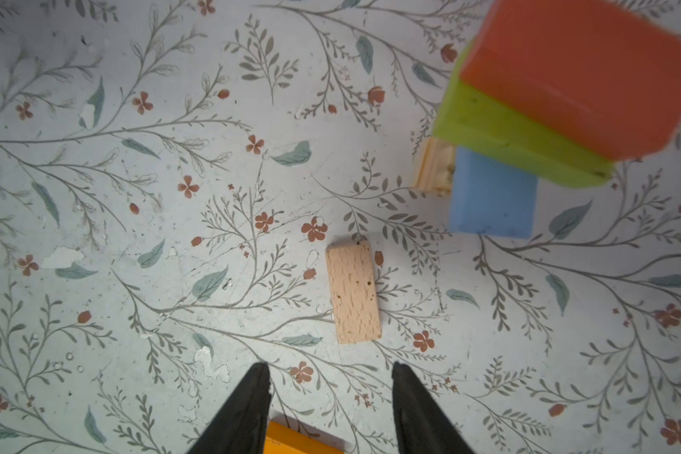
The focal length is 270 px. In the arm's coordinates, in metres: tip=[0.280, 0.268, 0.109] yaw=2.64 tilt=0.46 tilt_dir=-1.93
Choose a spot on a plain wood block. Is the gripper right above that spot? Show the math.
Plain wood block: at (347, 259)
Where the gripper would land: (336, 309)
Gap right in the picture ~ 0.007 m
Gap up in the picture ~ 0.030 m
Picture right, in the arm's axes = (cos(yaw), sin(yaw)) = (cos(2.64), sin(2.64)) = (-0.877, 0.481)
Picture up, in the arm's axes = (-sin(yaw), cos(yaw)) = (-0.481, -0.877)
Move = gap right * picture right + gap up * picture up = 0.007 * (-0.877, 0.481) + 0.030 * (-0.481, -0.877) = (-0.021, -0.023) m
Goal = tip + move = (0.280, 0.268) + (-0.021, -0.023) = (0.259, 0.245) m
Length of the move = sqrt((-0.021)**2 + (-0.023)**2) = 0.031 m
Lined up (within 0.02 m)? 0.031 >= 0.02, so no
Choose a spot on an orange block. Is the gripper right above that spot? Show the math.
Orange block: at (569, 60)
Where the gripper would land: (336, 309)
Gap right in the picture ~ 0.070 m
Gap up in the picture ~ 0.095 m
Picture right, in the arm's axes = (cos(yaw), sin(yaw)) = (cos(2.64), sin(2.64)) = (-0.877, 0.481)
Picture up, in the arm's axes = (-sin(yaw), cos(yaw)) = (-0.481, -0.877)
Move = gap right * picture right + gap up * picture up = 0.070 * (-0.877, 0.481) + 0.095 * (-0.481, -0.877) = (-0.107, -0.050) m
Goal = tip + move = (0.280, 0.268) + (-0.107, -0.050) = (0.173, 0.218) m
Length of the move = sqrt((-0.107)**2 + (-0.050)**2) = 0.118 m
Lined up (within 0.02 m)? 0.118 >= 0.02, so no
